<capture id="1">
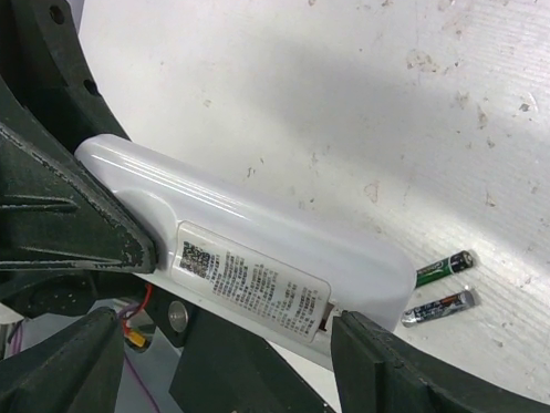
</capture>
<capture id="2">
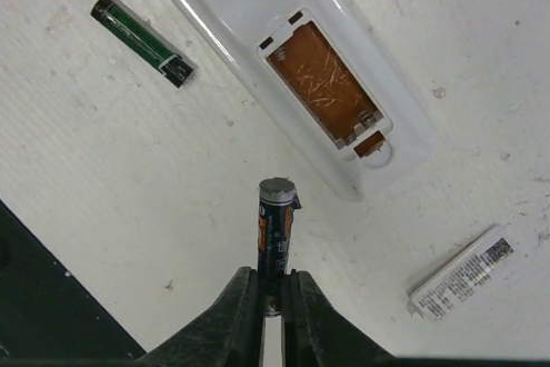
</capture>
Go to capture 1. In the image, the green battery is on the right.
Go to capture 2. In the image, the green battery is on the left.
